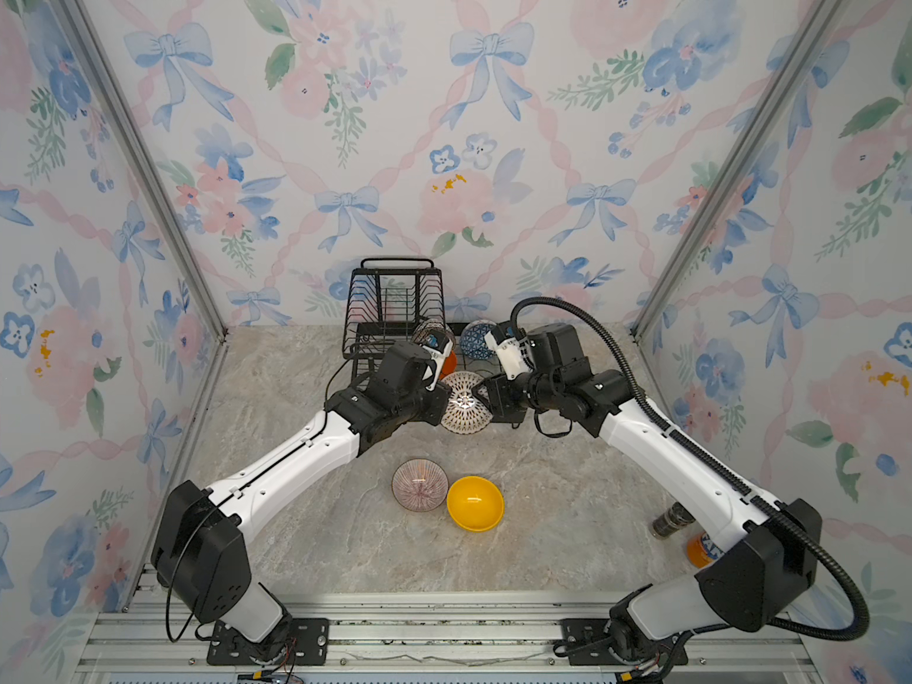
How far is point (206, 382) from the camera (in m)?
1.173
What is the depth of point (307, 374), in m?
1.137
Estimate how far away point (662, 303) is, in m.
1.154
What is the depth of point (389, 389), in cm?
60.3
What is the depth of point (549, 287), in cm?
116.5
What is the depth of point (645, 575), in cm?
82.9
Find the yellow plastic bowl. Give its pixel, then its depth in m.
(476, 503), 0.879 m
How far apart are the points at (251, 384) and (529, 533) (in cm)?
73.6
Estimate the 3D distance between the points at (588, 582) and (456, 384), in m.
0.444
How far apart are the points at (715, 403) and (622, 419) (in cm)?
62.0
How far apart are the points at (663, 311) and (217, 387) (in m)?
1.188
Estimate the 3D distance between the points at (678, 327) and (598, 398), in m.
0.741
